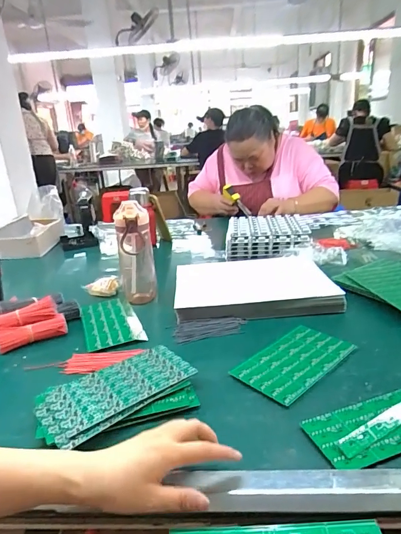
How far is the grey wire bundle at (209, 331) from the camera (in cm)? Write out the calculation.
Edges: (173, 334), (246, 321)
Physical size: about 13.5 cm
Apparent size = sqrt((246 - 173)^2 + (334 - 321)^2) = 74 px
Focal length: about 380 px
Depth = focal length * physical size / apparent size = 380 * 13.5 / 74 = 69.3 cm
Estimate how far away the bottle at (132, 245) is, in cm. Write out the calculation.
Edges: (129, 199), (140, 304)
Physical size: about 22.6 cm
Apparent size = sqrt((140 - 129)^2 + (304 - 199)^2) = 106 px
Depth = focal length * physical size / apparent size = 380 * 22.6 / 106 = 81.0 cm
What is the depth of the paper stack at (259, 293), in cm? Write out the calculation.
Edges: (173, 304), (345, 291)
Physical size: about 37.8 cm
Apparent size = sqrt((345 - 173)^2 + (304 - 291)^2) = 172 px
Depth = focal length * physical size / apparent size = 380 * 37.8 / 172 = 83.5 cm
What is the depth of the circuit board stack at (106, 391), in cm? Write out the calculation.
Edges: (37, 436), (177, 355)
Physical size: about 22.4 cm
Apparent size = sqrt((177 - 37)^2 + (436 - 355)^2) = 162 px
Depth = focal length * physical size / apparent size = 380 * 22.4 / 162 = 52.5 cm
